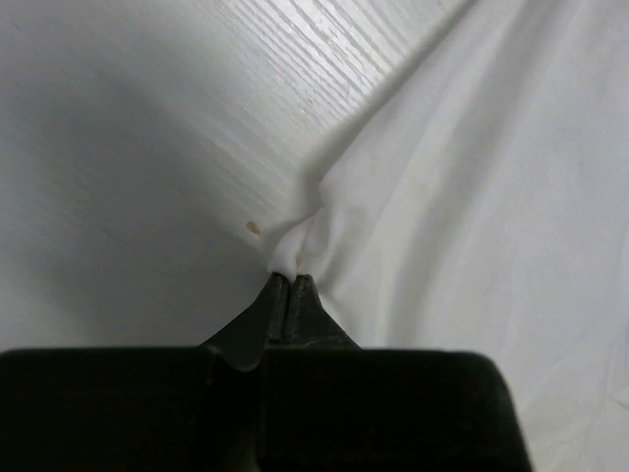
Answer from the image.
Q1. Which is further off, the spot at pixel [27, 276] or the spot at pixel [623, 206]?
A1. the spot at pixel [623, 206]

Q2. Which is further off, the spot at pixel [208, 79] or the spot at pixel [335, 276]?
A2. the spot at pixel [335, 276]

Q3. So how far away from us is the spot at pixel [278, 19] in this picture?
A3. 0.115 m

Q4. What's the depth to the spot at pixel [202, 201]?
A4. 0.134 m

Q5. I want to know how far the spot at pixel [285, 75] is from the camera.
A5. 0.122 m

